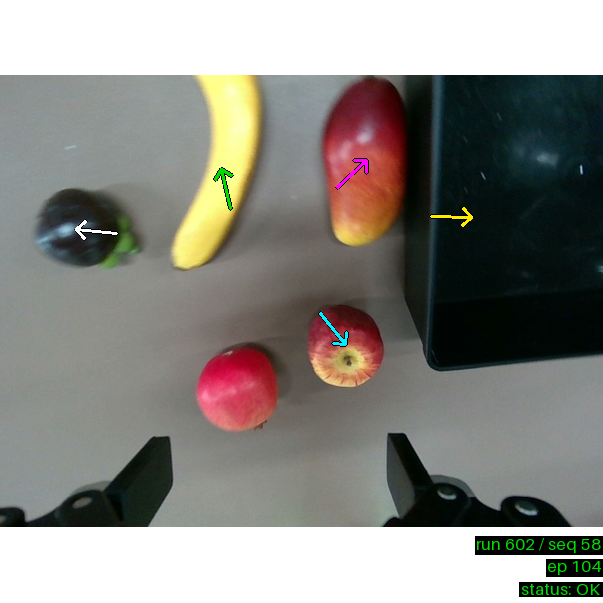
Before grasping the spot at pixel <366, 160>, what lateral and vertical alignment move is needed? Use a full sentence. Depth aside, aligning with the spot at pixel <366, 160> needs a move of 53 mm right and 155 mm up.
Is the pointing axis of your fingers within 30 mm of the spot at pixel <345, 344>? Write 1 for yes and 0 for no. 0
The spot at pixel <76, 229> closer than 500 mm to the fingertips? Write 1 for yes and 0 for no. 1
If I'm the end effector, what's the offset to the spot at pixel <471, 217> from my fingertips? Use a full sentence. Expressed in the hand's own frame, the displacement to the spot at pixel <471, 217> is 161 mm right, 127 mm up and 176 mm forward.
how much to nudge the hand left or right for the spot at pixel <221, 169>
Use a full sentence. The lateral offset of the spot at pixel <221, 169> from the gripper fingertips is 53 mm left.
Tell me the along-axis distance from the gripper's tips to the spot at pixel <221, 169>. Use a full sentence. The gripper's remaining advance to be level with the spot at pixel <221, 169> is 126 mm.
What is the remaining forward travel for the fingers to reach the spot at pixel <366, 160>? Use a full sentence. Measured along the approach axis, the fingertips are short of the spot at pixel <366, 160> by 105 mm.
